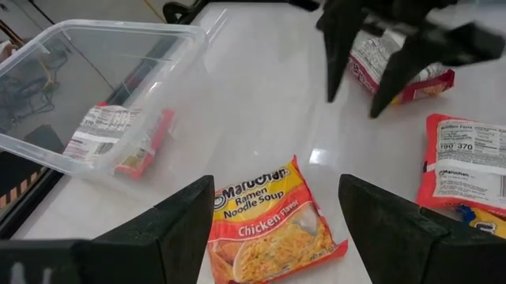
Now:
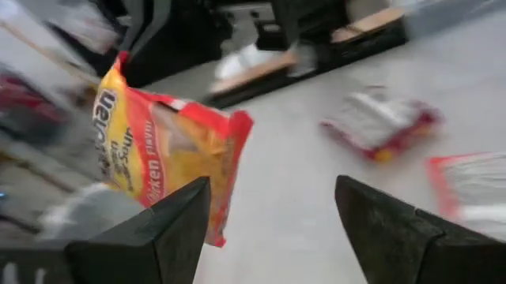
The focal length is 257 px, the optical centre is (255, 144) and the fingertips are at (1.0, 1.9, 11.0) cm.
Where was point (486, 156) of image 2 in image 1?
[483, 126]
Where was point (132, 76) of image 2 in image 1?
out of view
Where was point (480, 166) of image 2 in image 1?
[477, 132]
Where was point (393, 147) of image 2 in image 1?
[403, 94]
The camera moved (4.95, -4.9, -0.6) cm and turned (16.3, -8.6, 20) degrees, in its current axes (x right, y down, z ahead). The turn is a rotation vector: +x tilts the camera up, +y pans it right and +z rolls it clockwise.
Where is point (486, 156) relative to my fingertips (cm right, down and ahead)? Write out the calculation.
In image 1: (483, 126)
Lens distortion: small
Corrected for the turn = (483, 126) rotated by (-16.3, 8.6, -20) degrees = (544, 106)
Shift in x = 544 - 486 = 58 px
Pixels from centre = 544 - 255 = 289 px
Depth = (focal length * move right - pixels from centre * move ahead) / shift = (257 * 4.95 - 289 * (-0.6)) / 58 = (1272.15 - (-173.4)) / 58 = 1445.55 / 58 = 24.9 cm
Right of the camera ≈ 22.8 cm
Down from the camera ≈ 1.2 cm
Offset = (right, down, depth) - fingertips = (22.8, 1.2, 24.9) - (1.0, 1.9, 11.0) = (21.8, -0.7, 13.9) cm
Is that point where the fingertips would close? no
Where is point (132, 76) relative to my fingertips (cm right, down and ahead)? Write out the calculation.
In image 1: out of view, so can't triangulate
Estimated depth ≈ 17.3 cm
Right of the camera = (x - centre x) * depth / focal length = (132 - 255) * 17.3 / 257 = -8.3 cm
Down from the camera = (y - centre y) * depth / focal length = (76 - 144) * 17.3 / 257 = -4.6 cm
Offset = (right, down, depth) - fingertips = (-8.3, -4.6, 17.3) - (1.0, 1.9, 11.0) = (-9.3, -6.5, 6.3) cm
Is that point where the fingertips would close? no
